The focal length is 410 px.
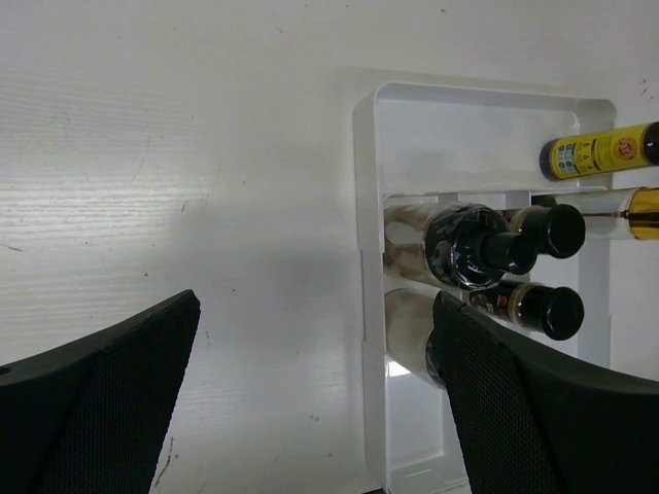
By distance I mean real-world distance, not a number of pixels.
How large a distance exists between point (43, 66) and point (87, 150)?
6.0cm

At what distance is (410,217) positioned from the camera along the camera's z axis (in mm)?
309

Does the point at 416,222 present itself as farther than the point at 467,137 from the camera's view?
No

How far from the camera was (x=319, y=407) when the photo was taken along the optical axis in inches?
14.05

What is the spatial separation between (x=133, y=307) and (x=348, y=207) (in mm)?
189

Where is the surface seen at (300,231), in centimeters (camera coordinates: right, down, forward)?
(-2.5, -1.7, 34.0)

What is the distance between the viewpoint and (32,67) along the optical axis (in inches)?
10.63

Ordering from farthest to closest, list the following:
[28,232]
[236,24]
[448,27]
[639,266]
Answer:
1. [639,266]
2. [448,27]
3. [236,24]
4. [28,232]

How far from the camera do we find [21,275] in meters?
0.275

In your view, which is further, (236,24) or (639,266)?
(639,266)

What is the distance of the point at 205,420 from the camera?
0.324 m

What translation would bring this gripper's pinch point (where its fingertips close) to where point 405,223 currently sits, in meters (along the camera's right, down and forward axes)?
(0.064, -0.037, 0.162)

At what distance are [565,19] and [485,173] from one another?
0.637 feet

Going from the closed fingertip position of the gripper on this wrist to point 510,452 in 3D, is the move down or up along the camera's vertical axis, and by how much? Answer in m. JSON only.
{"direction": "down", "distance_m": 0.025}

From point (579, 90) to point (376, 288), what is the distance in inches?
12.78

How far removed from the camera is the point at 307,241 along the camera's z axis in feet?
1.125

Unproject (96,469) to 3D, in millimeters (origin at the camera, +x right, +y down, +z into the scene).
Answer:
(-49, 46, 84)

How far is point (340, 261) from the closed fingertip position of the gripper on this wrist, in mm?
205

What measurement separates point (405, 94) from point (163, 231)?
0.759ft

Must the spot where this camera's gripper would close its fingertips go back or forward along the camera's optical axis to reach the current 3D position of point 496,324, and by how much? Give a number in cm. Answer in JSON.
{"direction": "back", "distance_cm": 4.1}

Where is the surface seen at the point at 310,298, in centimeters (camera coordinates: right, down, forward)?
(-1.6, 4.1, 34.7)

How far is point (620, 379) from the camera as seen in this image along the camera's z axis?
0.071 metres

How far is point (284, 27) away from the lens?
324 mm

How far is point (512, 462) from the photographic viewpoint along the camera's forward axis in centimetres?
8.2

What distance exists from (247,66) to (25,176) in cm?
17.7

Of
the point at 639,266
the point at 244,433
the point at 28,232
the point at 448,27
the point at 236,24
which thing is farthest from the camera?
the point at 639,266

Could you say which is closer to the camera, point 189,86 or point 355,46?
point 189,86
